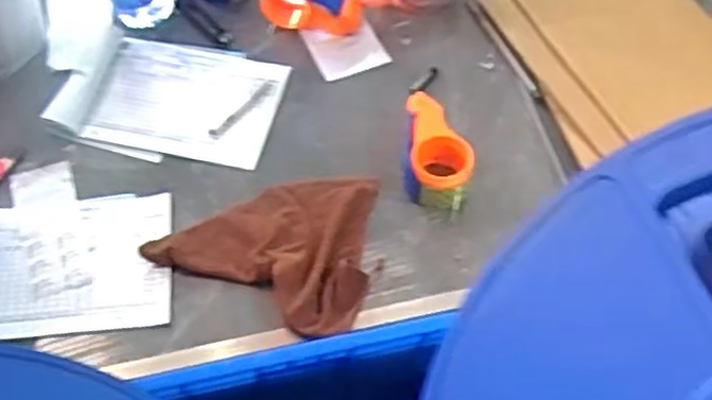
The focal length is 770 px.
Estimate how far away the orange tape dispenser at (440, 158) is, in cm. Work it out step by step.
Opposite edges: (429, 94), (430, 207)
Physical size ≈ 15.4 cm
Apparent size = √((430 - 429)² + (207 - 94)²) = 113 px
Distance from the camera = focal length · physical size / apparent size = 770 · 15.4 / 113 = 104.9 cm
